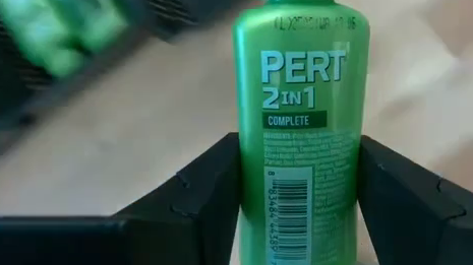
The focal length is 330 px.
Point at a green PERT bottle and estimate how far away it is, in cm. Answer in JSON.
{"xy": [300, 35], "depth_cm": 7.7}
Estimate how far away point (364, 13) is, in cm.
21.2
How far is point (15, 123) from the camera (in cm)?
20.4
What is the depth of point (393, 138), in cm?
20.8
